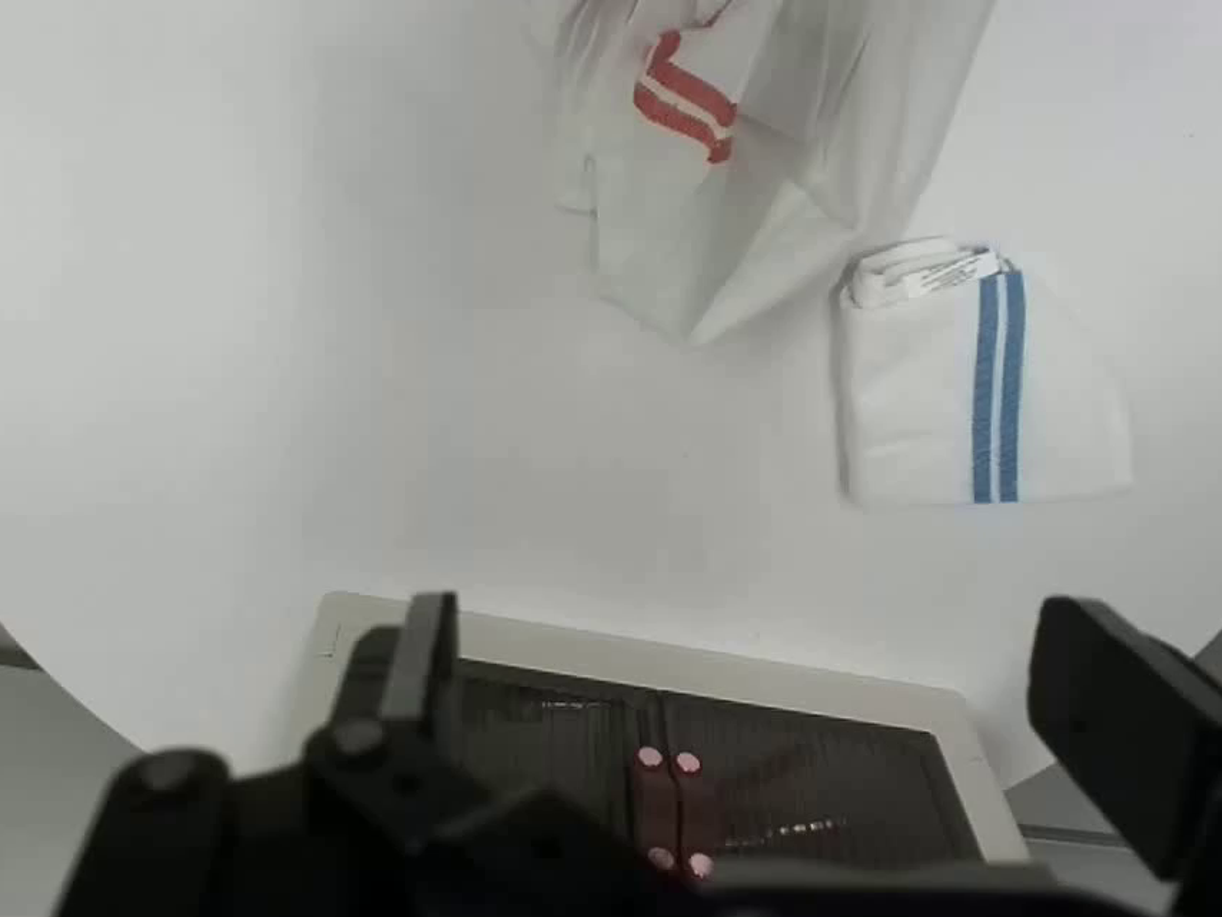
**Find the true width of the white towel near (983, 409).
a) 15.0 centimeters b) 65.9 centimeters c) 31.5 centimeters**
a

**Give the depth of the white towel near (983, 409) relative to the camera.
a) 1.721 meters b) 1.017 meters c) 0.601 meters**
c

